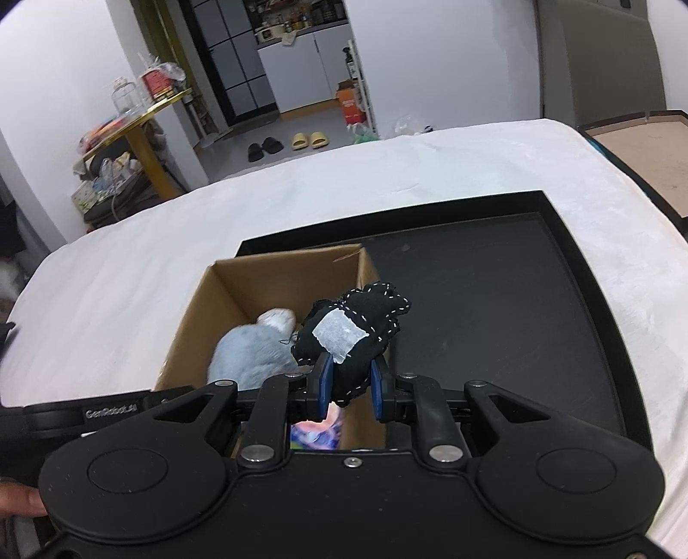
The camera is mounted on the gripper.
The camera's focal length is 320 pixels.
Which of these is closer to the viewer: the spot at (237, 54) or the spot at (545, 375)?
spot at (545, 375)
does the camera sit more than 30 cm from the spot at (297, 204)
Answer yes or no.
yes
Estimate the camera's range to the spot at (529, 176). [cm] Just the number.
44.2
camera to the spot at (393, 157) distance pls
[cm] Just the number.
58.6
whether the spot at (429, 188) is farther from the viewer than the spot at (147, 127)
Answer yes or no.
no
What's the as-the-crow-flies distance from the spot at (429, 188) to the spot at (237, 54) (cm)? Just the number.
309.2
